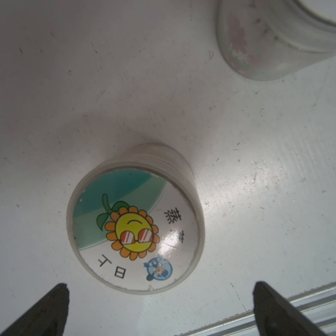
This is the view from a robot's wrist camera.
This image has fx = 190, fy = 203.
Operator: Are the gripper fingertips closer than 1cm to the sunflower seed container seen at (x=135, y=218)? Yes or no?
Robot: No.
